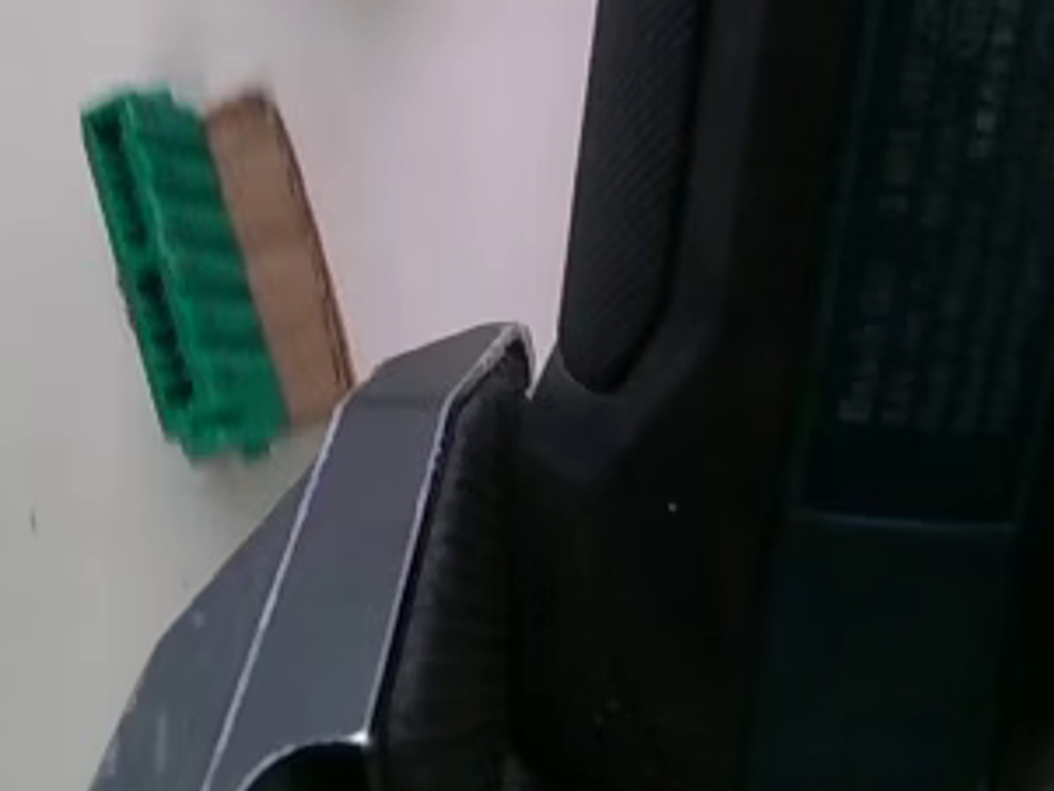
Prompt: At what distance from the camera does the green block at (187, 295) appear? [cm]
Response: 17 centimetres.

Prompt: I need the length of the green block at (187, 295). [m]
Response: 0.05 metres.

